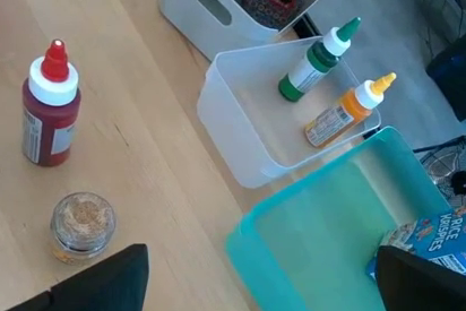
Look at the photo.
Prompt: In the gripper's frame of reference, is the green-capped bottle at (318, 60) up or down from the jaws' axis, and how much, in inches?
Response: 2.2 up

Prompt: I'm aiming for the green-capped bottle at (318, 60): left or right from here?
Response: right

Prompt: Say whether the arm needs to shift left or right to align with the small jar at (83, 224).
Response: left

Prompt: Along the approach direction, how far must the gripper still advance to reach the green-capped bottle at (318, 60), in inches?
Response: 13.3

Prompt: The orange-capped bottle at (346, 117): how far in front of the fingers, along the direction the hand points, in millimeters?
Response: 308

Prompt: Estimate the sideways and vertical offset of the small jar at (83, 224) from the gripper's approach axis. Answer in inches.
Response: 4.1 to the left, 1.6 down

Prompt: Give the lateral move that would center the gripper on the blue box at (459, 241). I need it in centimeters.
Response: 19.7 to the right

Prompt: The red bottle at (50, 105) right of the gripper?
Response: No

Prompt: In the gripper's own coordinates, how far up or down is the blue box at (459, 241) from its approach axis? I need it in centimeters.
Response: 9.8 down

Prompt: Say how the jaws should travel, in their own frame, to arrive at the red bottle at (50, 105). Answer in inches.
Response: 4.9 to the left, 1.2 up, 5.4 forward

